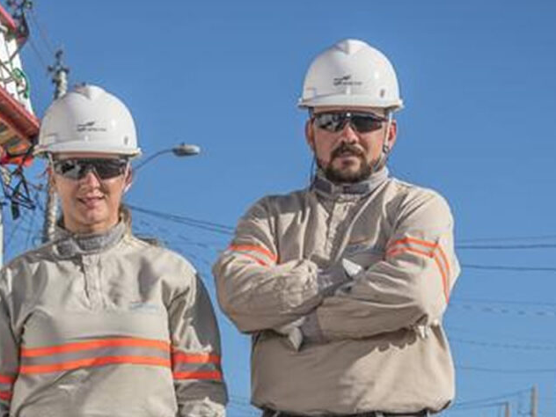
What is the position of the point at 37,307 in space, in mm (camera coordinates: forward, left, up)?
(5582, 817, -336)

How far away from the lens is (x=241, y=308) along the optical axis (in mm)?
5479

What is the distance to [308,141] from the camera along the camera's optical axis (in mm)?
5794

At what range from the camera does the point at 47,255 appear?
5768mm

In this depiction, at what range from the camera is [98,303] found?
5.60m

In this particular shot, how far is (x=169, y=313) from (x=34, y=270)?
0.50 m

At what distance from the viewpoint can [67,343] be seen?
5519mm

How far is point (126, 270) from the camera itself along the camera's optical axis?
5696mm

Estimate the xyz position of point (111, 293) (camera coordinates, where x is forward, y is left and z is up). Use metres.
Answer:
(5.65, 0.57, -0.29)

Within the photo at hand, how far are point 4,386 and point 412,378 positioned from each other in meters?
1.38

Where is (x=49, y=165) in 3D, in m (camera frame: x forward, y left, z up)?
(5.90, 0.82, 0.15)

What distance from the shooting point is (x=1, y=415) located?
556cm

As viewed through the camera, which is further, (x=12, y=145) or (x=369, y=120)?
(x=12, y=145)

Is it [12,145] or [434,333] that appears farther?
[12,145]

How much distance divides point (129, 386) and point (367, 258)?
91cm

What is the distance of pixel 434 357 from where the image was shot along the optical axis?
5486mm

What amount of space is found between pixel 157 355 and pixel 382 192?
965mm

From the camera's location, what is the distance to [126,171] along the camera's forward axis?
5856mm

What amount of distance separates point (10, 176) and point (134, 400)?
235 inches

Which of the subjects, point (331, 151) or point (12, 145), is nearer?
point (331, 151)

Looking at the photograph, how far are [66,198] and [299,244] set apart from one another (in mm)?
832
